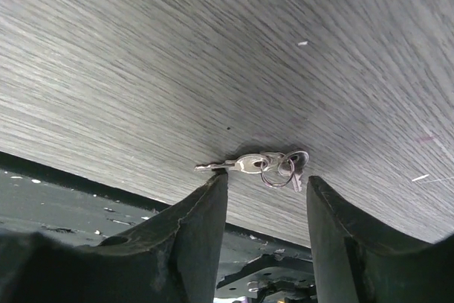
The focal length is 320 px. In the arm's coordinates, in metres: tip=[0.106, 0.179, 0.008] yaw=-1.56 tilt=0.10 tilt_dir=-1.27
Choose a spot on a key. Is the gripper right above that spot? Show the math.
Key: at (247, 164)
Going straight down, the gripper lands at: (263, 175)
Error right in the image ≈ -0.006 m
Error up in the image ≈ 0.012 m
Image right, in the arm's axes = (cos(yaw), sin(yaw)) = (cos(-1.56), sin(-1.56)) = (0.011, -1.000)
Image up, in the arm's axes = (-sin(yaw), cos(yaw)) = (1.000, 0.011)
Move = error right × image right + error up × image up = -0.006 × (0.011, -1.000) + 0.012 × (1.000, 0.011) = (0.012, 0.006) m
Target = tip + move = (0.106, 0.179) + (0.012, 0.006) = (0.118, 0.185) m
Length of the move = √(0.012² + 0.006²) = 0.013 m
Lined up (within 0.02 m)? 0.013 < 0.02, so yes
